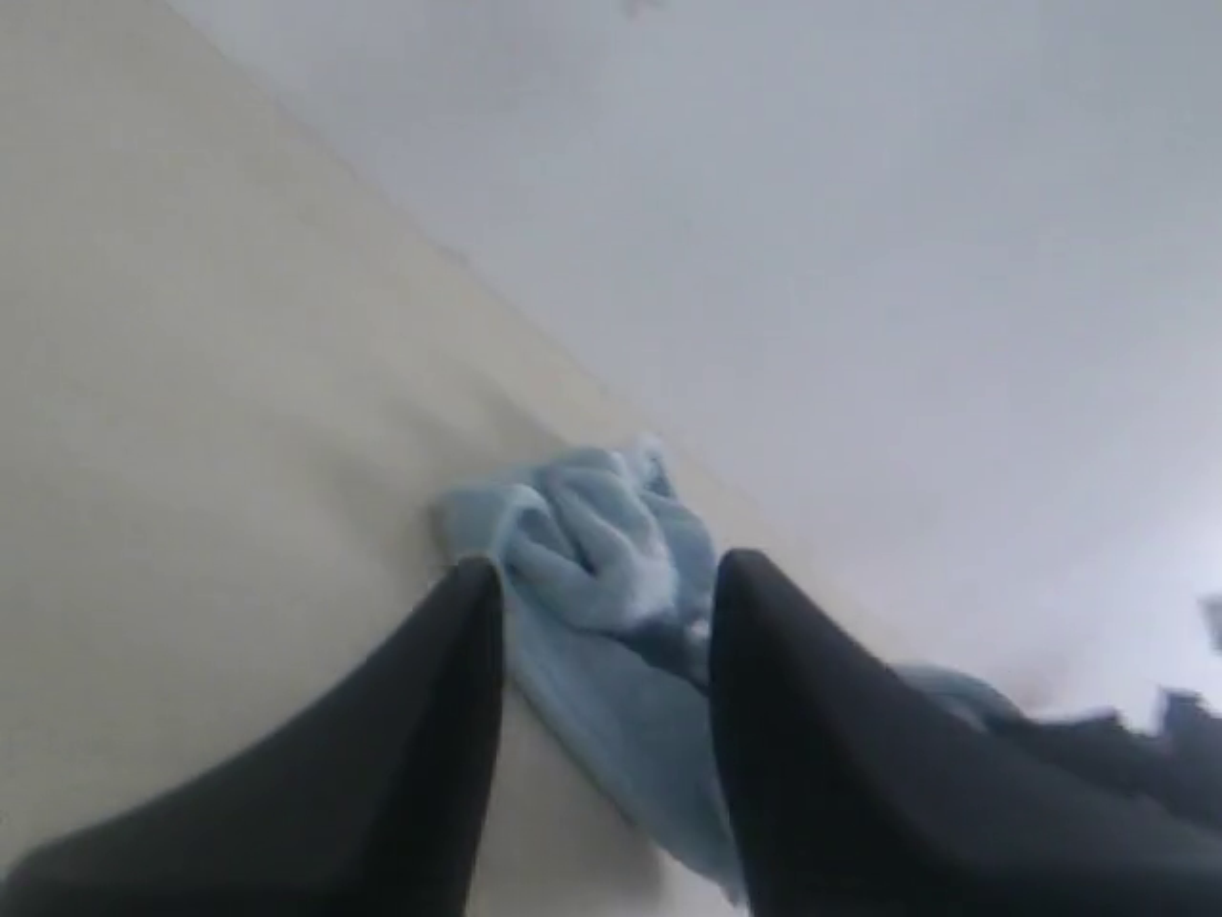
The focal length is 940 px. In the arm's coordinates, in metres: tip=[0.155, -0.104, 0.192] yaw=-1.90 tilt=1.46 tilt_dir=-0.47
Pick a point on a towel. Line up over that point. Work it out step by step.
Towel: at (613, 574)
Where the gripper would land: below the picture
Offset right in the picture ≈ 0.213 m
Offset up in the picture ≈ 0.330 m
Picture right, in the arm's axes = (cos(yaw), sin(yaw)) = (cos(-1.90), sin(-1.90)) = (-0.323, -0.946)
Picture up, in the arm's axes = (-sin(yaw), cos(yaw)) = (0.946, -0.323)
Move = offset right × picture right + offset up × picture up = 0.213 × (-0.323, -0.946) + 0.330 × (0.946, -0.323) = (0.243, -0.308) m
Target = tip + move = (0.155, -0.104) + (0.243, -0.308) = (0.398, -0.412) m
Distance to move = √(0.243² + (-0.308)²) = 0.392 m
Already lined up (within 0.02 m)? 0.392 ≥ 0.02, so no
